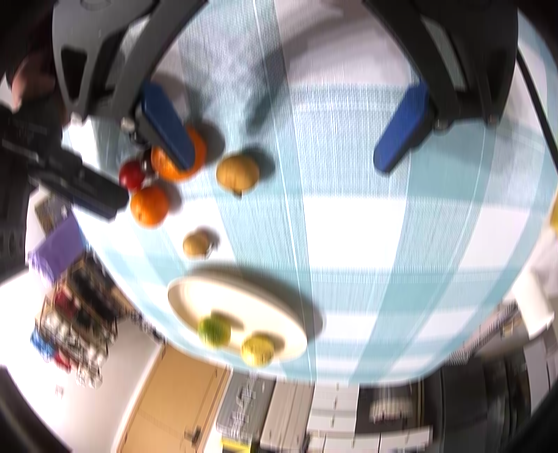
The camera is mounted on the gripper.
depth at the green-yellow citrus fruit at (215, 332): 0.265m
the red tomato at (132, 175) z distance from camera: 0.148m
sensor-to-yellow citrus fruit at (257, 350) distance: 0.264m
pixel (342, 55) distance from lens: 0.090m
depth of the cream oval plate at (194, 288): 0.261m
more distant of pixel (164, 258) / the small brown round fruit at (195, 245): pixel (164, 258)
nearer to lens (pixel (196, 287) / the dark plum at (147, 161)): the dark plum at (147, 161)
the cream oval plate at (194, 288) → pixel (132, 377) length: 2.507m
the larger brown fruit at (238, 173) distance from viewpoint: 0.129m
